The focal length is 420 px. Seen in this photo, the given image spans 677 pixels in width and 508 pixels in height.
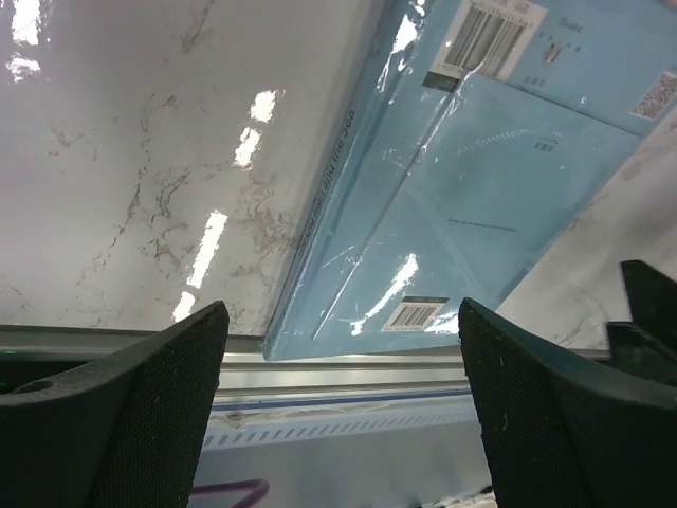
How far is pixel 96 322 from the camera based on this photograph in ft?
0.62

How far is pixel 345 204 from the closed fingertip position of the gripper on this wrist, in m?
0.04

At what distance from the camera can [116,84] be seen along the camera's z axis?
121 millimetres

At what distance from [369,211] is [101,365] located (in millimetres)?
113

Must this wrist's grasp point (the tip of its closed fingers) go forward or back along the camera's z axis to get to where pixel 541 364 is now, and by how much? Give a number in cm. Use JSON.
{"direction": "back", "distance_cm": 6.3}

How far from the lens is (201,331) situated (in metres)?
0.12

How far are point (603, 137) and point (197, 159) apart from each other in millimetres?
174

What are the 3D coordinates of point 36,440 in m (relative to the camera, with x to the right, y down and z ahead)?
(-0.044, 0.026, 0.058)

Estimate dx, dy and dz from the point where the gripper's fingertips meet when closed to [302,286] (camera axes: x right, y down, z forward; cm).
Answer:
(-1.8, -0.4, 4.6)

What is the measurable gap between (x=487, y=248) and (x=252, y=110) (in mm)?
139

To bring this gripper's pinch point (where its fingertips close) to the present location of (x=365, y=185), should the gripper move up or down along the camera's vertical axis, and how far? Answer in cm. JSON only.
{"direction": "up", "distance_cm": 4.6}

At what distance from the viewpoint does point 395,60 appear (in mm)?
131

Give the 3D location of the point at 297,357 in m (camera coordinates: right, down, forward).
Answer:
(-0.027, 0.057, 0.234)

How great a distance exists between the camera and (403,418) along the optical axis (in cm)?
40.2

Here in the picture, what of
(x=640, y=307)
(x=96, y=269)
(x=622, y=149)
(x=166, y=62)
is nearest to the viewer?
(x=166, y=62)

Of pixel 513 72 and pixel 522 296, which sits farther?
pixel 522 296

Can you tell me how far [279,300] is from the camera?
0.22 meters

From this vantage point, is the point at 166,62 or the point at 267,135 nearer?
the point at 166,62

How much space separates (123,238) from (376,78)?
0.11 meters

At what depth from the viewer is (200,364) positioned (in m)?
0.12

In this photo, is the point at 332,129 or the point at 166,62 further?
the point at 332,129

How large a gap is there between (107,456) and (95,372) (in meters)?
0.02

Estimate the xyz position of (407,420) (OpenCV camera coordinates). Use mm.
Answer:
(63, 164, 411)

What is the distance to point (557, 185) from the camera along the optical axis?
20.0 centimetres

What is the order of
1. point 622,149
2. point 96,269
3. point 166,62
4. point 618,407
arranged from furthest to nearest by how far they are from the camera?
point 622,149
point 96,269
point 166,62
point 618,407

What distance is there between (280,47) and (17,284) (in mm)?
136

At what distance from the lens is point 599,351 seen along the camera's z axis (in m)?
0.46
